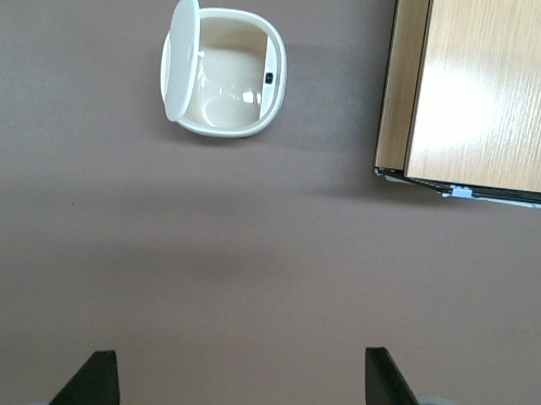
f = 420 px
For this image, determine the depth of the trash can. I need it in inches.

22.3 inches

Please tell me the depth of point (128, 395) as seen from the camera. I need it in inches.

25.2 inches

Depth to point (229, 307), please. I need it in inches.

24.3 inches

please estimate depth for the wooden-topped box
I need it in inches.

15.9 inches

